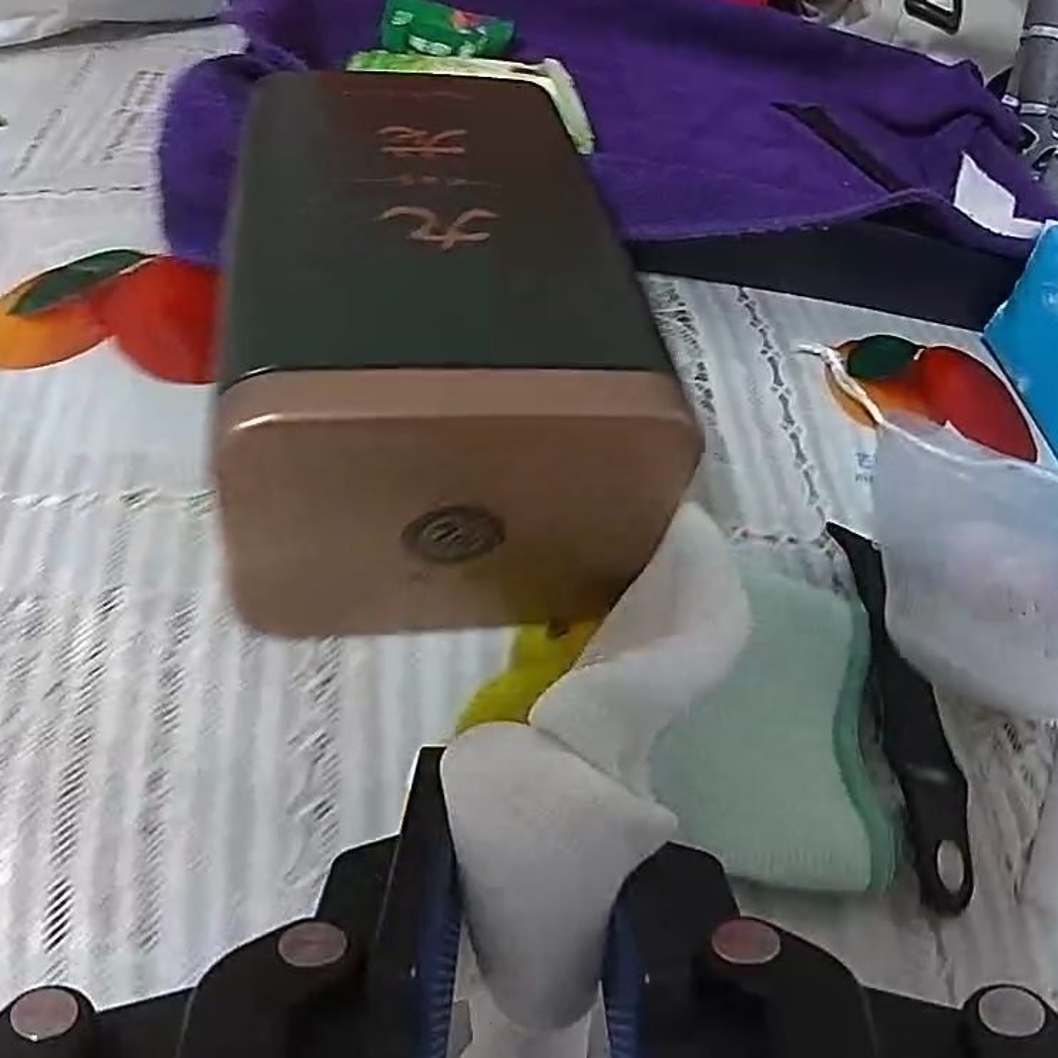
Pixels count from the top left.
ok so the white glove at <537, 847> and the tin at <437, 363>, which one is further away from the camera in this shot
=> It would be the tin.
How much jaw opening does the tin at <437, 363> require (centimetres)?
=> About 7.4 centimetres.
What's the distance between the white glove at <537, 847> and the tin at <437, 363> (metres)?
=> I'd say 0.075 metres.
